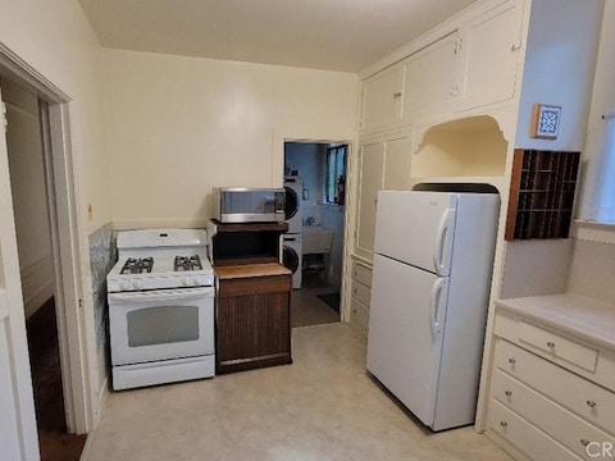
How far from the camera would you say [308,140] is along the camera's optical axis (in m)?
3.43

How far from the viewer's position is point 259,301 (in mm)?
2729

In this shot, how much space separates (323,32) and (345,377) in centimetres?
266

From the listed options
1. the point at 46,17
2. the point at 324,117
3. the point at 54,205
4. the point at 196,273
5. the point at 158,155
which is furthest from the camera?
the point at 324,117

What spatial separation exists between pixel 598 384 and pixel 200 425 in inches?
83.5

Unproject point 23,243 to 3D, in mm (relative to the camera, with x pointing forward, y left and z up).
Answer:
(3168, 2926, -140)

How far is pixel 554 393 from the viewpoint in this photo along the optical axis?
191 centimetres

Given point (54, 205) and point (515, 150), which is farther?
point (515, 150)

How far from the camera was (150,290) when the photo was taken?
2.31 metres

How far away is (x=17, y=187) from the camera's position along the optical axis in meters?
3.09

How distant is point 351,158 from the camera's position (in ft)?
11.8

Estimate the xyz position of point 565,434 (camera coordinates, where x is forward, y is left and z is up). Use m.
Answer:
(1.85, -1.26, -1.01)

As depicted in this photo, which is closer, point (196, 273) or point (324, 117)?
point (196, 273)

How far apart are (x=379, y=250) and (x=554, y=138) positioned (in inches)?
46.9

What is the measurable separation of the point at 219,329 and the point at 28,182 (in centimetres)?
278

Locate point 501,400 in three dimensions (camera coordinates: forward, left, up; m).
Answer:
(2.17, -1.13, -1.01)

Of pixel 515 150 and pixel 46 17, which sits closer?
pixel 46 17

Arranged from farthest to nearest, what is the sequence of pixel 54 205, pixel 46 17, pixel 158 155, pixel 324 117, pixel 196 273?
pixel 324 117 → pixel 158 155 → pixel 196 273 → pixel 54 205 → pixel 46 17

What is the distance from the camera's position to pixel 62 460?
1.73 m

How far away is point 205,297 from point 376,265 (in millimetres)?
1305

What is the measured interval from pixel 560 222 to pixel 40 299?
16.1 feet

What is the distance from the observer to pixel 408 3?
2178 millimetres

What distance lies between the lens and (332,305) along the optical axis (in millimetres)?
4293
